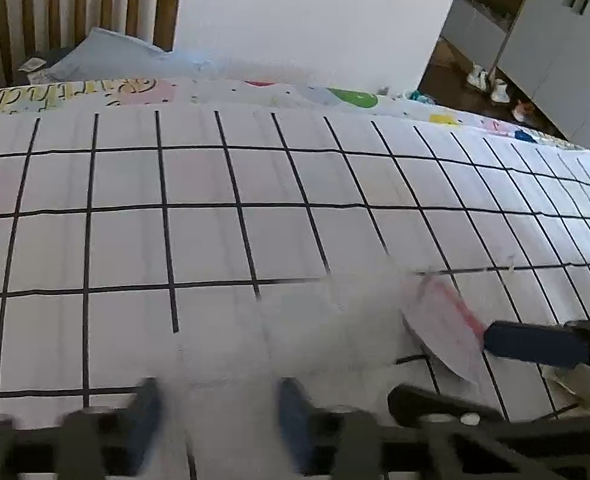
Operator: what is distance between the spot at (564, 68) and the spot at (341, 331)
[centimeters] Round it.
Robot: 234 centimeters
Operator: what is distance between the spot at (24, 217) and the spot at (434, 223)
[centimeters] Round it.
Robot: 23 centimeters
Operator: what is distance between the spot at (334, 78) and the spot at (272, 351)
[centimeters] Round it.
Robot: 107 centimeters
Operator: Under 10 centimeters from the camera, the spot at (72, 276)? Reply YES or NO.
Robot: NO
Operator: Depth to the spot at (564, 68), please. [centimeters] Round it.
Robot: 186 centimeters
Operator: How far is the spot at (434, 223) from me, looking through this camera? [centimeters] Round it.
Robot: 27 centimeters
